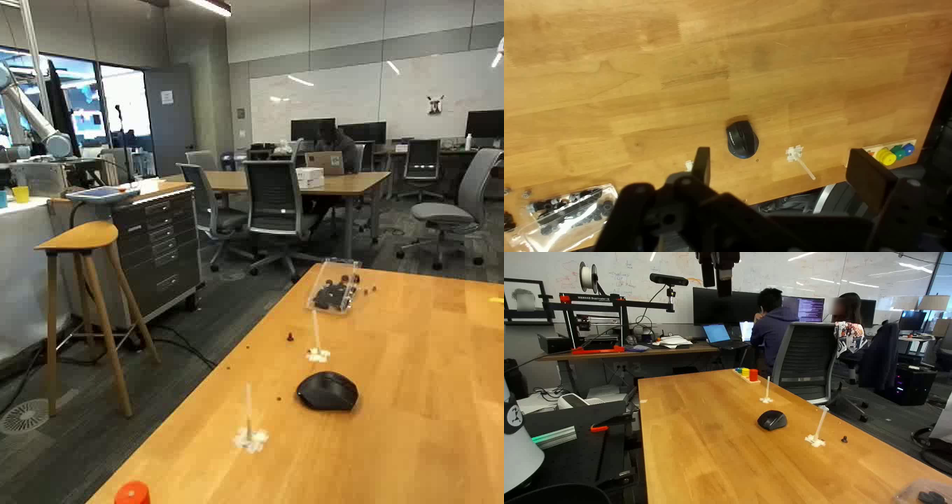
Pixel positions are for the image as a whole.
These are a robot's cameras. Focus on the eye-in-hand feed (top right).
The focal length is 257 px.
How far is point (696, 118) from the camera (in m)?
0.539
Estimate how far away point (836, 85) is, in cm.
58.4
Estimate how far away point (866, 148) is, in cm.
71.4
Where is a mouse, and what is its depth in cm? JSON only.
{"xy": [741, 139], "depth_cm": 56.7}
